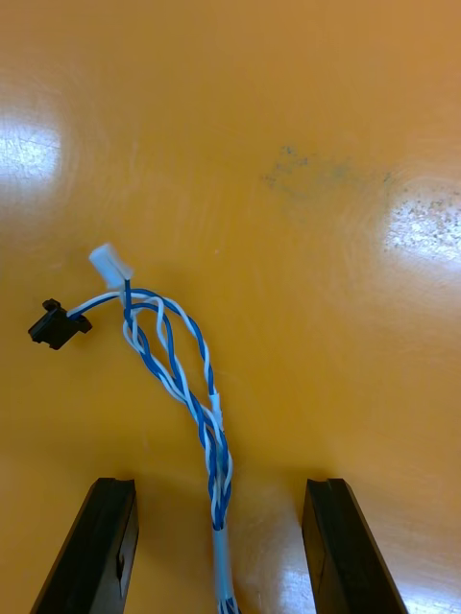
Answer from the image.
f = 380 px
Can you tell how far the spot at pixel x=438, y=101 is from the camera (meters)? Estimated at 0.089 meters.
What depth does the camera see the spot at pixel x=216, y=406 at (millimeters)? The spot at pixel x=216, y=406 sits about 99 millimeters away.
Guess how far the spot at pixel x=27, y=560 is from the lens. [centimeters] Somewhere near 10.8 centimeters.
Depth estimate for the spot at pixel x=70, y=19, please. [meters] About 0.089 meters from the camera.
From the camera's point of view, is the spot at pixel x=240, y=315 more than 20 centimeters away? No
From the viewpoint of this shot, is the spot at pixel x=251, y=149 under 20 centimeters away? Yes
